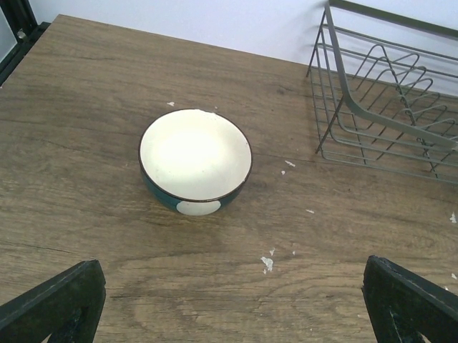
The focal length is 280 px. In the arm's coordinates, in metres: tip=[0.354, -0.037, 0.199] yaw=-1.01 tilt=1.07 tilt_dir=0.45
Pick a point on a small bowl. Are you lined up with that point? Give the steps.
Small bowl: pixel (196, 157)
Going straight down, the gripper lands at: (193, 336)
Gap right in the image ≈ -0.012 m
Gap up in the image ≈ 0.182 m
Image right, in the arm's axes = (cos(yaw), sin(yaw)) = (cos(-1.01), sin(-1.01)) = (0.532, -0.847)
Image up, in the arm's axes = (-sin(yaw), cos(yaw)) = (0.847, 0.532)
Move = gap right × image right + gap up × image up = -0.012 × (0.532, -0.847) + 0.182 × (0.847, 0.532) = (0.148, 0.107) m
New position = tip + move = (0.354, -0.037) + (0.148, 0.107) = (0.502, 0.070) m
Length of the move = √(0.148² + 0.107²) = 0.183 m
Lined up (within 0.02 m)? 0.183 ≥ 0.02, so no
